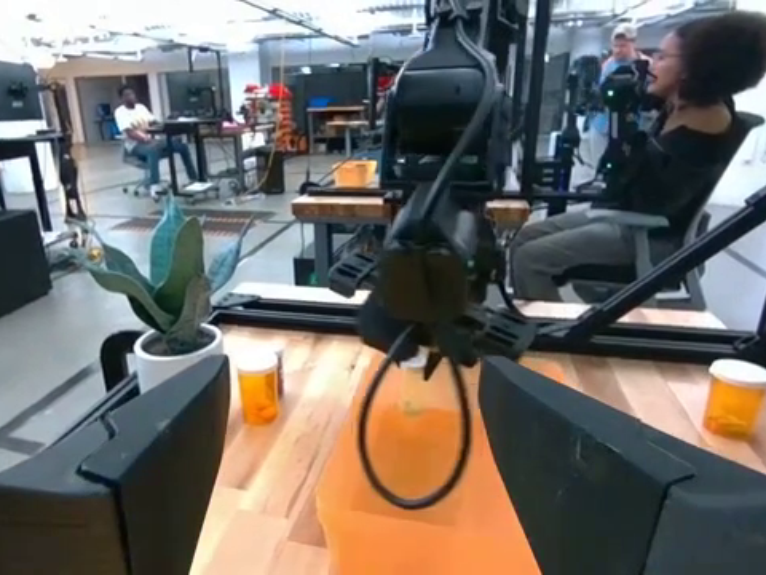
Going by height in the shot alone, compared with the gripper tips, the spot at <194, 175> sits higher.
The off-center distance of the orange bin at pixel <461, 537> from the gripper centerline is 8.2 centimetres to the right.
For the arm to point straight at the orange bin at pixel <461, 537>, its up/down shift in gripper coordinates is 20.6 centimetres down.
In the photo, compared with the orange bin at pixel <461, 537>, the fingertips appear higher.
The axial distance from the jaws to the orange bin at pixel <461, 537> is 16.0 centimetres.
